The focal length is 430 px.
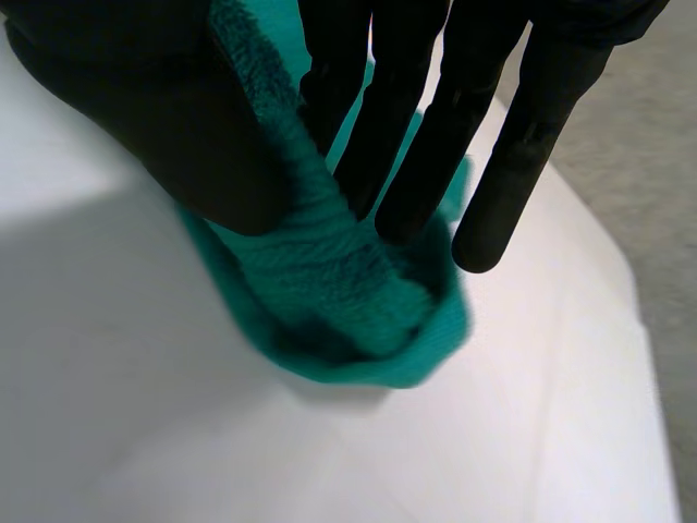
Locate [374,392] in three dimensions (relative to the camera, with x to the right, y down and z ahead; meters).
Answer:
(0.011, 0.051, 0.162)

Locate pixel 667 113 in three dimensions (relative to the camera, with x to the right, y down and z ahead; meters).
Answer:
(0.376, -0.168, 0.496)

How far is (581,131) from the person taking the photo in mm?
541

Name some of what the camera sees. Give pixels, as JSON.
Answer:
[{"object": "towel", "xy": [328, 274]}]

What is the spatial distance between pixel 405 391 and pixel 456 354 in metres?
0.046

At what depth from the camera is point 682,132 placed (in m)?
0.496

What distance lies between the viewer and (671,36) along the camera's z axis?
0.463 meters

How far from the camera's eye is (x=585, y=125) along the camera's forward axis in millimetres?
536

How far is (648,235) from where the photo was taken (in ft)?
1.780

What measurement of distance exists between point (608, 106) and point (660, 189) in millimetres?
121

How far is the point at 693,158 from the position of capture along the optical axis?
1.628 feet

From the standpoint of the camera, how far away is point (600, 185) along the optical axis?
551 mm

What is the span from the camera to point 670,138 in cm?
50.2
